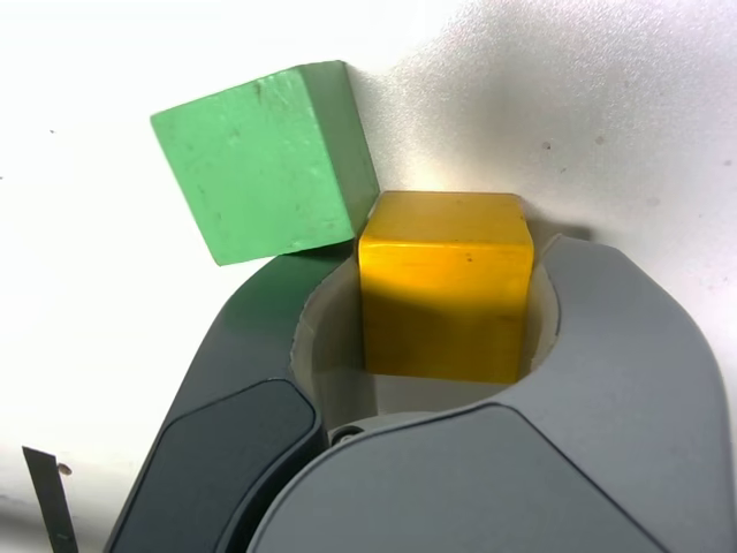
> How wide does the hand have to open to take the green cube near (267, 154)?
~2.0 inches
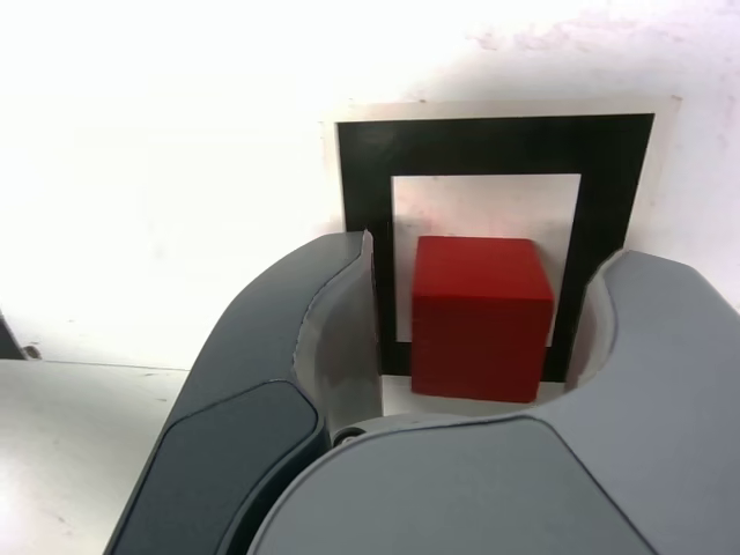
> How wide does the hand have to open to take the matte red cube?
~1.5 inches
